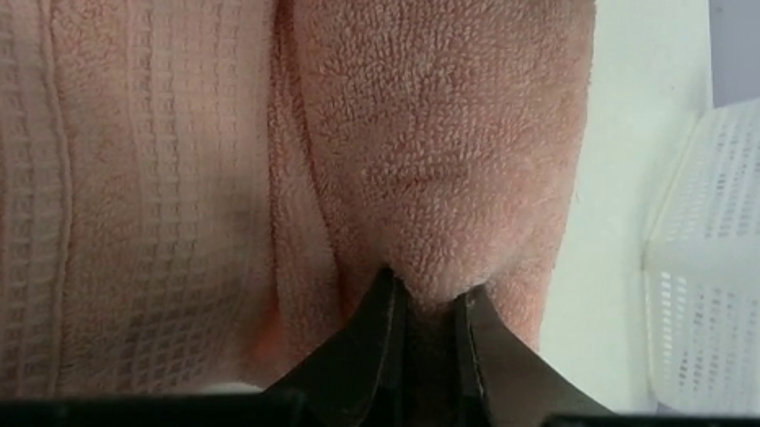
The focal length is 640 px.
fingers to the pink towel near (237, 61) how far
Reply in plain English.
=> Looks like 0.065 metres.
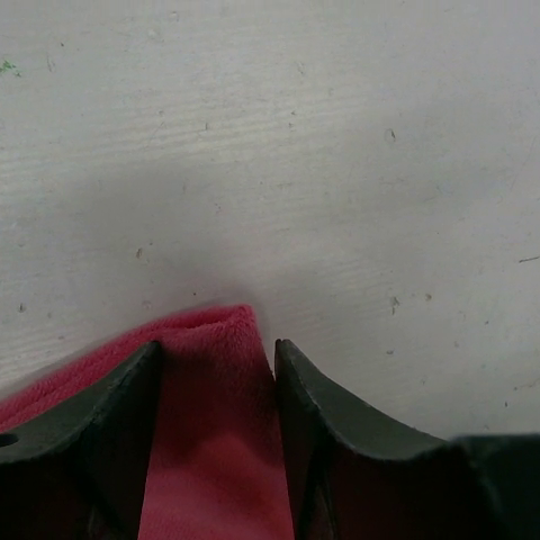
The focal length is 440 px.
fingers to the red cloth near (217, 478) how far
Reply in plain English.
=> Looks like 0.055 metres.
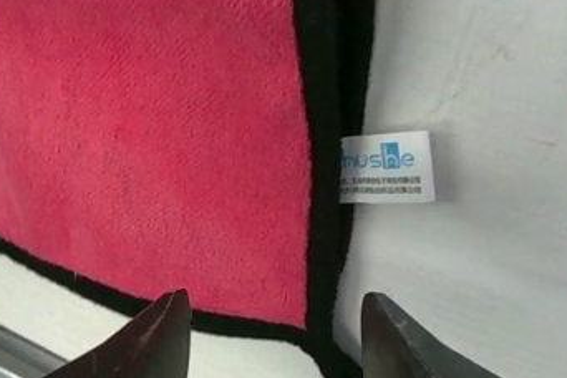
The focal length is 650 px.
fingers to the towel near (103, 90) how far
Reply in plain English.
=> Looks like 0.114 metres.
